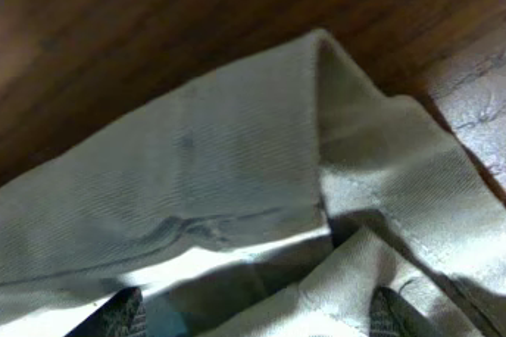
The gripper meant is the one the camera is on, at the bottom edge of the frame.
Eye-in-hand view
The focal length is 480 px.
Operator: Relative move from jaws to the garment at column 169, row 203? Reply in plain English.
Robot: My fingers reach the garment once I move 1 cm left, 3 cm up and 1 cm back.
